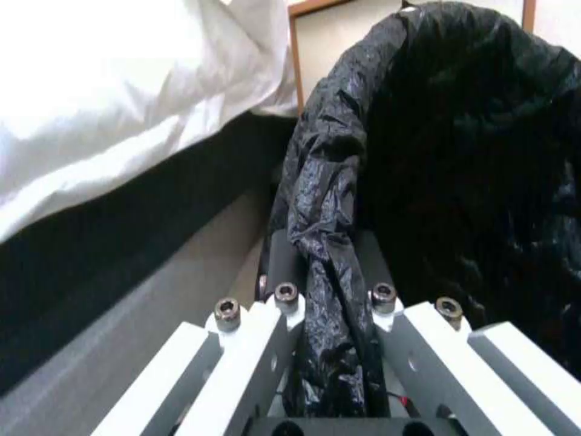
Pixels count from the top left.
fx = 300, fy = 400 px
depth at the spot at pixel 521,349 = 72 mm
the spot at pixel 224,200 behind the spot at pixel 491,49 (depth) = 427 mm
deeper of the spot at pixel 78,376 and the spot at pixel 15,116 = the spot at pixel 78,376
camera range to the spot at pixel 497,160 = 191 mm
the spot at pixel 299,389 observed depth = 91 mm
